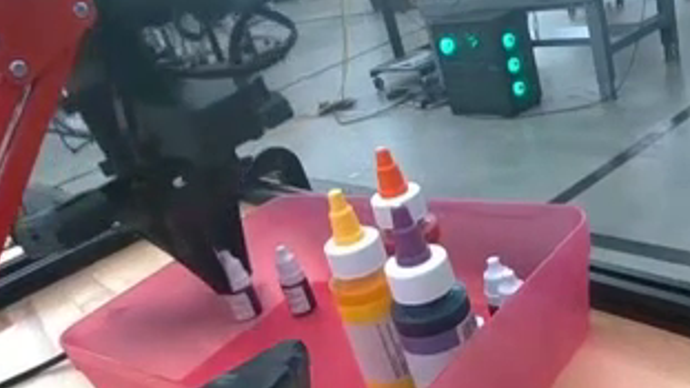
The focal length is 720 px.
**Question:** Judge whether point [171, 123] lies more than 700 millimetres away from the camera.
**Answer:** no

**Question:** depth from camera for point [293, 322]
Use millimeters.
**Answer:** 501

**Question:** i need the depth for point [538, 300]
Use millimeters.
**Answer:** 311

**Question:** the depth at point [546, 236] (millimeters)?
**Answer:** 379

